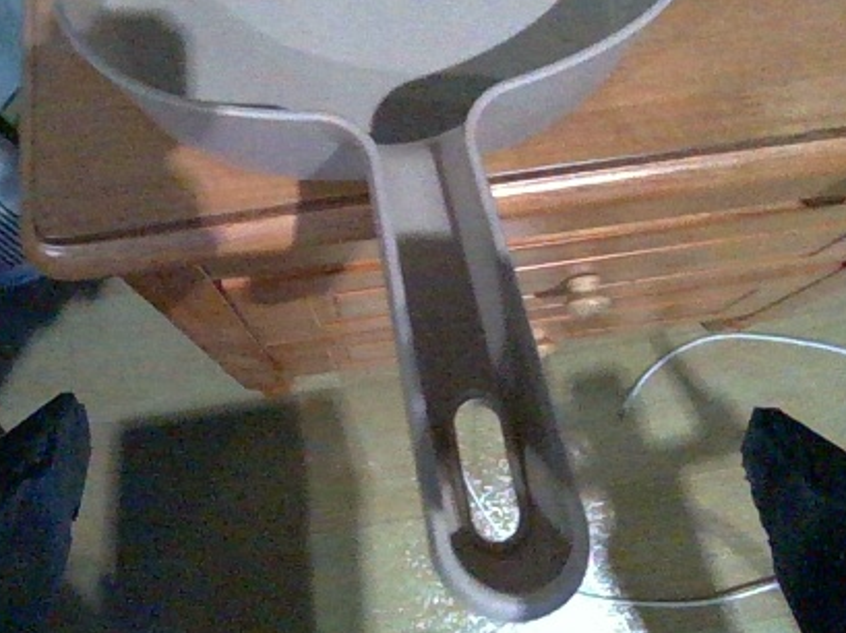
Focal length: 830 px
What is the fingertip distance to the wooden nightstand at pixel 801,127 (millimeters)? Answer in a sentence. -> The separation between the fingertips and the wooden nightstand at pixel 801,127 measures 253 millimeters.
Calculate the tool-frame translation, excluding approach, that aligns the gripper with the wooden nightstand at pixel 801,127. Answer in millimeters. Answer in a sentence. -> Aligning the claw with the wooden nightstand at pixel 801,127 in the end effector's frame takes 154 millimeters to the right and 36 millimeters down.
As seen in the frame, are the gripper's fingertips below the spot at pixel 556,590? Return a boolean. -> False.
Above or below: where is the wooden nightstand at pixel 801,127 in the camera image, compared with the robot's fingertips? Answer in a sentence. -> The wooden nightstand at pixel 801,127 appears above the robot's fingertips in the camera image.
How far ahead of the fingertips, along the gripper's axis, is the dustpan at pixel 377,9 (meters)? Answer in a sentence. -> The remaining forward travel before the fingers are even with the dustpan at pixel 377,9 is 0.245 meters.
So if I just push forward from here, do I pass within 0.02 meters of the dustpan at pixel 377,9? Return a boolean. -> true
